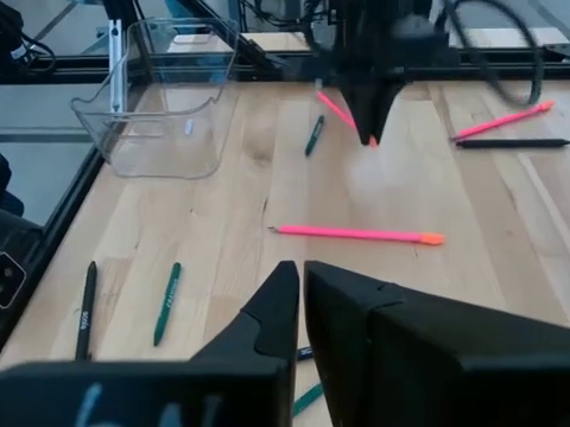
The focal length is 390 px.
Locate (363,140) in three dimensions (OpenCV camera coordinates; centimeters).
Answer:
(8.9, -8.2, 44.0)

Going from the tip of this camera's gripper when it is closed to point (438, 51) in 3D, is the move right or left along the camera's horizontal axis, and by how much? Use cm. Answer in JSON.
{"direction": "right", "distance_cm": 12.9}

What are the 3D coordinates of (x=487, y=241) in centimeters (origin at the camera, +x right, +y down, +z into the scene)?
(21.8, 3.0, 42.3)

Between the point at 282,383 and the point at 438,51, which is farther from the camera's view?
the point at 438,51

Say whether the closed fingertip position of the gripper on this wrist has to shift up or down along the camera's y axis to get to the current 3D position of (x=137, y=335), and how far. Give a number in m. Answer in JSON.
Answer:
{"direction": "down", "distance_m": 0.097}

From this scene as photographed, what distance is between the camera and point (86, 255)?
16.63 inches

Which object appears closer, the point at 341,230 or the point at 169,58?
the point at 341,230

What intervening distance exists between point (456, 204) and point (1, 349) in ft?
1.656

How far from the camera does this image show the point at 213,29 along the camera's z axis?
1.976 feet

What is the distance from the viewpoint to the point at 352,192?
1.564ft

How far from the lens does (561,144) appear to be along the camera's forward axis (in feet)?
1.713

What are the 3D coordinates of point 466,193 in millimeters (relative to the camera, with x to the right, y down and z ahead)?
(217, -24, 470)

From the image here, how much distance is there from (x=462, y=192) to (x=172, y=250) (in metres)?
0.348

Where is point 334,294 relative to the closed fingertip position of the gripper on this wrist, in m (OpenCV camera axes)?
(0.005, -0.001, -0.023)

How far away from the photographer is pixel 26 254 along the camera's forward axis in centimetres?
40.8

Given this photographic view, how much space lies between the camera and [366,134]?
434 millimetres

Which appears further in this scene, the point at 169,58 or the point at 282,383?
the point at 169,58

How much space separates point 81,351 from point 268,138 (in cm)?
35.5

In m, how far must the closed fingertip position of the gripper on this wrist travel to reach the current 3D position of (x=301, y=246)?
0.315

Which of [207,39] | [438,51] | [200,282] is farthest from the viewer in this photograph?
[207,39]

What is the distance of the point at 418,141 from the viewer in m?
0.538

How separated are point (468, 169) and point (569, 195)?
11.3cm

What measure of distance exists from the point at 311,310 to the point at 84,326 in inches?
13.10

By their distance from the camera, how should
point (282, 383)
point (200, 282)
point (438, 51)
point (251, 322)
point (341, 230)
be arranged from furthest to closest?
point (341, 230) > point (200, 282) > point (438, 51) > point (251, 322) > point (282, 383)

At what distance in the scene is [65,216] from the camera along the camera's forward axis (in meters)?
0.460

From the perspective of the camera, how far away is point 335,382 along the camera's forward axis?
8.6 cm

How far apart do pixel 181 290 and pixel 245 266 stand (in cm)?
7.0
